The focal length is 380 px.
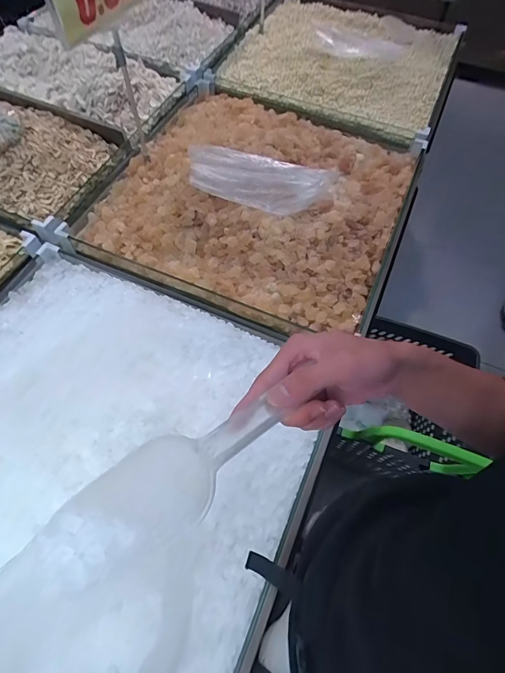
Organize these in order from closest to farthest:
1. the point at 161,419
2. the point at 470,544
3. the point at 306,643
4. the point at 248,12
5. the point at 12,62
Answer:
the point at 470,544
the point at 306,643
the point at 161,419
the point at 12,62
the point at 248,12

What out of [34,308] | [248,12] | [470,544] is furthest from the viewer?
[248,12]

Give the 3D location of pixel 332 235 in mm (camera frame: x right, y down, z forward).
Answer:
(199, -250, 947)

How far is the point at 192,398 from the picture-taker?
0.712 m

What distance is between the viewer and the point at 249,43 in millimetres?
1312

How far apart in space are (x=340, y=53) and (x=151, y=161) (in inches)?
30.18

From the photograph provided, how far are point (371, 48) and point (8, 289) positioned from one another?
4.304 feet

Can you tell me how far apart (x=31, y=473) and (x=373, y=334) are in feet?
3.284

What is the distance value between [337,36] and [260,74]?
281 millimetres

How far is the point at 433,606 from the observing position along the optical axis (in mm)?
358

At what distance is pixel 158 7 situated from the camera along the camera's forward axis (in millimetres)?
1423

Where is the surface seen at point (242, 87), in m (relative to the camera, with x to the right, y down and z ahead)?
(-0.033, -0.819, 1.260)

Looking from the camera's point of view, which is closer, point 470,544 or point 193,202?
point 470,544

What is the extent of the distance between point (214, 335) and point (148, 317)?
14.2 cm

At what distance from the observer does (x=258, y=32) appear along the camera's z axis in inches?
53.13

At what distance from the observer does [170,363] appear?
754mm

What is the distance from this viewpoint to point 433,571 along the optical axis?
364 mm

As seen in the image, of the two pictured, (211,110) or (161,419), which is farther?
(211,110)

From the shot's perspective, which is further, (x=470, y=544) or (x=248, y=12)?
(x=248, y=12)

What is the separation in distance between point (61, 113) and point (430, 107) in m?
1.143

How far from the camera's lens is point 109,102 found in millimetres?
1111

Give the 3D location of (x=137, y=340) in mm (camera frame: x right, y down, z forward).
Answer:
(-228, 7, 761)

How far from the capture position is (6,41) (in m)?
1.254
